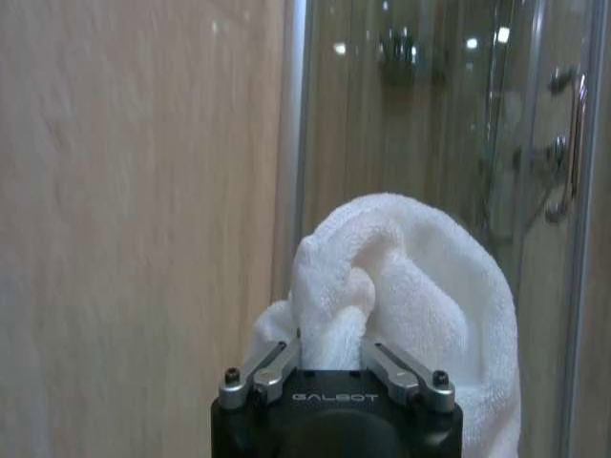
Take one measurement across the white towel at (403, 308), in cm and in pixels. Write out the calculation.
True span ≈ 13.0 cm
Edge pixels: (296, 254), (517, 366)
Apparent span = √((517 − 296)² + (366 − 254)²) = 248 px
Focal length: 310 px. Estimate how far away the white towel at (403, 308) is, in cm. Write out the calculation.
Distance from the camera = focal length × true span ÷ apparent span = 310 × 13.0 ÷ 248 = 16.2 cm
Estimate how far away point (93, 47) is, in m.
0.275
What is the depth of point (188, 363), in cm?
40.2
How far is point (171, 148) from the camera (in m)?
0.354
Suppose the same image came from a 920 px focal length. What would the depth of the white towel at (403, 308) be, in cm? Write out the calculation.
Distance from the camera = focal length × true span ÷ apparent span = 920 × 13.0 ÷ 248 = 48.2 cm
